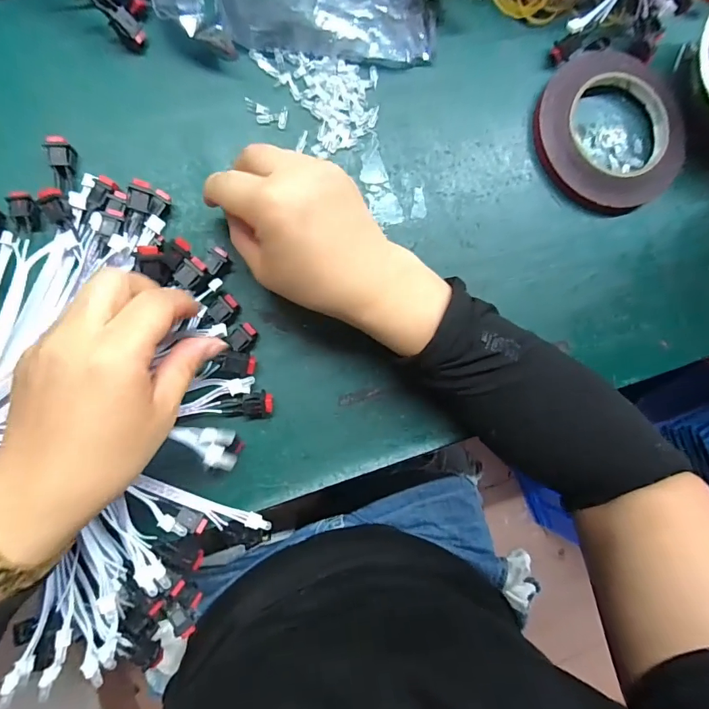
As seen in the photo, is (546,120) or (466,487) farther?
(466,487)

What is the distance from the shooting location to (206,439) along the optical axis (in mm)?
238

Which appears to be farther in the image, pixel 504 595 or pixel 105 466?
pixel 504 595

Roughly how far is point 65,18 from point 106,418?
0.28 metres

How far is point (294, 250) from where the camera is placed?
0.709 feet

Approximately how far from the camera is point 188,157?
291 millimetres

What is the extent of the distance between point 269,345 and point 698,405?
2.374 ft

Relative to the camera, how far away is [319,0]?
300 mm

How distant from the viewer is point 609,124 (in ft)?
1.13

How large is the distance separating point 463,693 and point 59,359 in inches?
8.78

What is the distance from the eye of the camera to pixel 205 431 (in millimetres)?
237

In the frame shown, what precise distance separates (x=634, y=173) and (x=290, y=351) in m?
0.30

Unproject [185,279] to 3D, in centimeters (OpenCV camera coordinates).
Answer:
(-10.4, -4.6, 26.1)

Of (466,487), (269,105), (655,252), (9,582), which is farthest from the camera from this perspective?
(466,487)

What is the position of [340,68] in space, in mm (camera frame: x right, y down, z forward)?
(-10, -206, 306)

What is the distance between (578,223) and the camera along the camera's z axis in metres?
0.34

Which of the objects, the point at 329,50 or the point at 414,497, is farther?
the point at 414,497

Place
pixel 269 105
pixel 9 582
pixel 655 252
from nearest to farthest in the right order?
pixel 9 582 → pixel 269 105 → pixel 655 252

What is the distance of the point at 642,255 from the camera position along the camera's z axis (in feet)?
1.11

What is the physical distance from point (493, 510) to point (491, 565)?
84.4cm

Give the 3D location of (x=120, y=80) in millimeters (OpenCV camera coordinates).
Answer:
(-157, -184, 284)

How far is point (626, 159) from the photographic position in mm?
342

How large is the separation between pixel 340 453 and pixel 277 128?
9.15 inches
